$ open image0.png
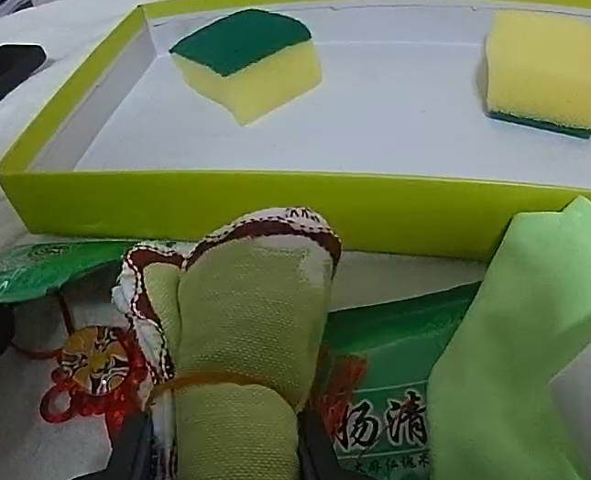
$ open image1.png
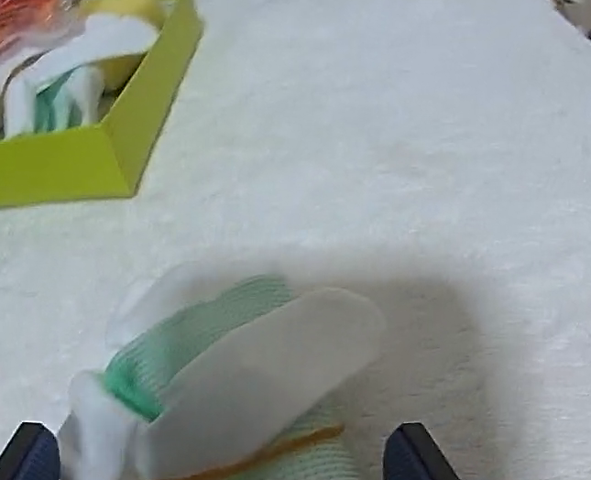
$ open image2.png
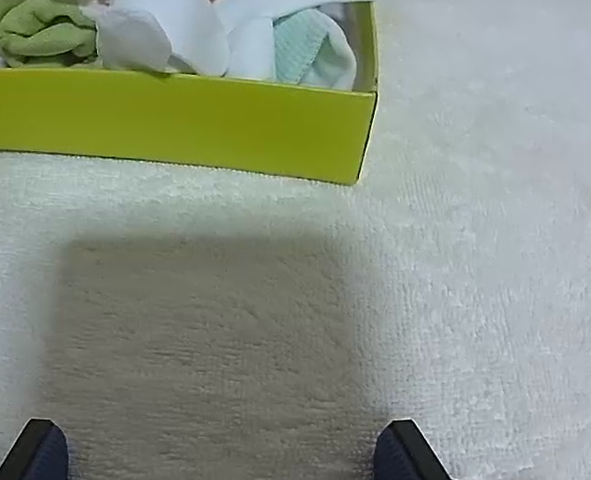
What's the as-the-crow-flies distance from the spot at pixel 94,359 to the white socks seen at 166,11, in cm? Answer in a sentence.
The 3D distance between the spot at pixel 94,359 and the white socks seen at 166,11 comes to 9 cm.
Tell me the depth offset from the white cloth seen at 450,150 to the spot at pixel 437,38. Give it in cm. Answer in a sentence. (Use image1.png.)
The difference in camera distance, the spot at pixel 437,38 minus the white cloth seen at 450,150, is 7 cm.
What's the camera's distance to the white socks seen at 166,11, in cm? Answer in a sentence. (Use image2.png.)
The z-distance from the camera to the white socks seen at 166,11 is 14 cm.
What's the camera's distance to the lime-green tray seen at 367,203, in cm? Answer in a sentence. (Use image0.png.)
The lime-green tray seen at 367,203 has a depth from the camera of 16 cm.
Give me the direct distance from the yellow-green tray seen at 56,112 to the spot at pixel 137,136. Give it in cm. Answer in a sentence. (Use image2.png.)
The distance separating the yellow-green tray seen at 56,112 and the spot at pixel 137,136 is roughly 3 cm.
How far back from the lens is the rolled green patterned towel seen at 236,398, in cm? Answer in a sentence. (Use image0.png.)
The rolled green patterned towel seen at 236,398 has a depth from the camera of 11 cm.
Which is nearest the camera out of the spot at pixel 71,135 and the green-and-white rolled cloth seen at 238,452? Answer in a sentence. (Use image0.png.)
Of the two, the spot at pixel 71,135 and the green-and-white rolled cloth seen at 238,452, the one nearest the camera is the green-and-white rolled cloth seen at 238,452.
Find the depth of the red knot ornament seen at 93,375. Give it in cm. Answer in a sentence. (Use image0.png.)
The camera sees the red knot ornament seen at 93,375 at a depth of 16 cm.
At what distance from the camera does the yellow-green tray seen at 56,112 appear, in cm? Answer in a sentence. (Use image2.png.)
The distance between the lens and the yellow-green tray seen at 56,112 is 16 cm.
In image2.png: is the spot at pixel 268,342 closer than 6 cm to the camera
No
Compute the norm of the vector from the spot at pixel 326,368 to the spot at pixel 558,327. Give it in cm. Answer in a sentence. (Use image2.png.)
The vector from the spot at pixel 326,368 to the spot at pixel 558,327 has a length of 7 cm.
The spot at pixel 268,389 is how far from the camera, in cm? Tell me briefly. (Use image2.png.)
The depth of the spot at pixel 268,389 is 13 cm.
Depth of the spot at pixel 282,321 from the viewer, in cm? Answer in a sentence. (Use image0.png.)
Relative to the camera, the spot at pixel 282,321 sits at a depth of 12 cm.
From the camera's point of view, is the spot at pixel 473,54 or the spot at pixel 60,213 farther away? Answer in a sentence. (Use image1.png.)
Seen from the camera, of the spot at pixel 60,213 and the spot at pixel 473,54 the further one is the spot at pixel 473,54.
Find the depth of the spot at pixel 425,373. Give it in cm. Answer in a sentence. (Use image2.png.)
Measured from the camera, the spot at pixel 425,373 is 13 cm away.
